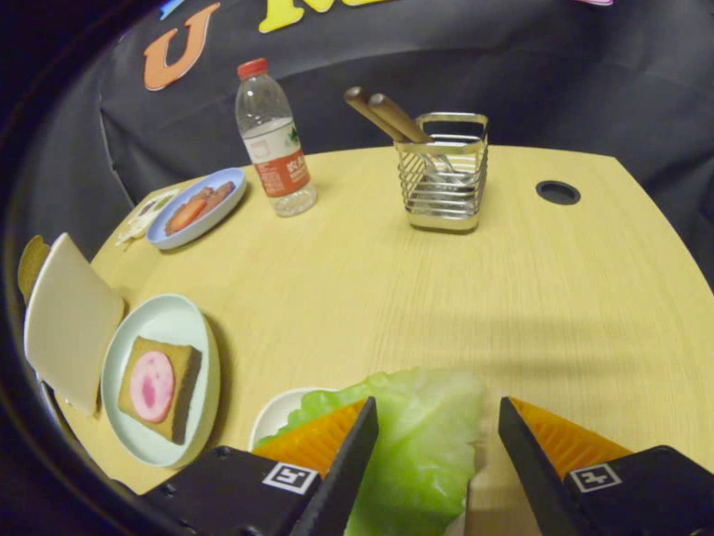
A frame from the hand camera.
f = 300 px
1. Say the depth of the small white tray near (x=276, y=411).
7.3 in
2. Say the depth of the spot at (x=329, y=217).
14.2 in
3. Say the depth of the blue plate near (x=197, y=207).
17.1 in
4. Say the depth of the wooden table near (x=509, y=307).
8.1 in
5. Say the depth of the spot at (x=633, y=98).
10.9 in
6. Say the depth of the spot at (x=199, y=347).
9.4 in
